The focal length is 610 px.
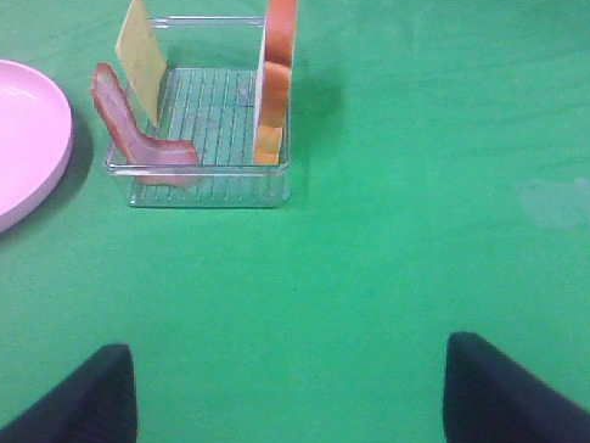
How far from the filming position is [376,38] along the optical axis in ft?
1.953

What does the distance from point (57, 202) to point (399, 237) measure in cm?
26.0

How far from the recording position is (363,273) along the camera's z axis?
0.424 meters

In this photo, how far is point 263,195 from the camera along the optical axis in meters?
0.460

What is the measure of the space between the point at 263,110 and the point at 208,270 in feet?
0.404

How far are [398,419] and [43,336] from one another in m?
0.230

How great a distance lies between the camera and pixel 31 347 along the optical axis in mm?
388

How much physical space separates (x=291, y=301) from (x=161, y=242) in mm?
107

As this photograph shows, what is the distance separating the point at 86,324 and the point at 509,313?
0.910 feet

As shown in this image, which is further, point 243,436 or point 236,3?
point 236,3

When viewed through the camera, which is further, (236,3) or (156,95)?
(236,3)

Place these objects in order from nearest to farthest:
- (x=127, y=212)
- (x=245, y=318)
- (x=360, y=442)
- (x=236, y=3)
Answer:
(x=360, y=442) → (x=245, y=318) → (x=127, y=212) → (x=236, y=3)

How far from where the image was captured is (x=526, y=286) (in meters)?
0.418

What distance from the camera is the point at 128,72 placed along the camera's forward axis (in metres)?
0.476

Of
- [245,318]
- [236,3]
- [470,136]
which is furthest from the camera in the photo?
[236,3]

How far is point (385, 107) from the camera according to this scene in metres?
0.533

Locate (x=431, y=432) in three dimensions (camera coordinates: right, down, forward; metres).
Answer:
(0.079, 0.122, 0.354)

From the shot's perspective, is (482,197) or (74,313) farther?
(482,197)

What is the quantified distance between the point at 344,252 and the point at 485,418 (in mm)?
335

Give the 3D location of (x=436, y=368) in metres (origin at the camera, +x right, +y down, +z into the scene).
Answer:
(0.087, 0.091, 0.380)

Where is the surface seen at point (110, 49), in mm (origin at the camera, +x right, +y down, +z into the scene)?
(-177, -165, 583)

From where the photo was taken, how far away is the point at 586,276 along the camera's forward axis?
0.423m

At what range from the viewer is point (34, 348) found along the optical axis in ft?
1.270
